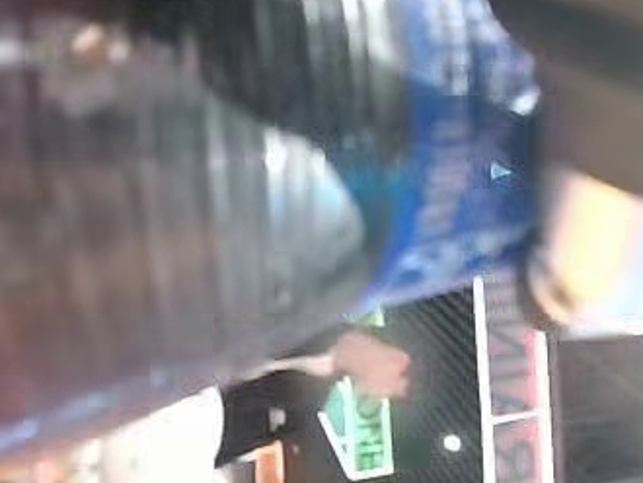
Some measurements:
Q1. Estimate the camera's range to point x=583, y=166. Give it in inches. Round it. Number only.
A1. 3

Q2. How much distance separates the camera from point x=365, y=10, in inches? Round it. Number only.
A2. 3

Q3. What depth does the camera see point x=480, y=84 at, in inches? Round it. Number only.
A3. 3

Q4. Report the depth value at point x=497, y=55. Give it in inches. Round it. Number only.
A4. 3

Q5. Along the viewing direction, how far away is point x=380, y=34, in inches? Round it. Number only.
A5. 3

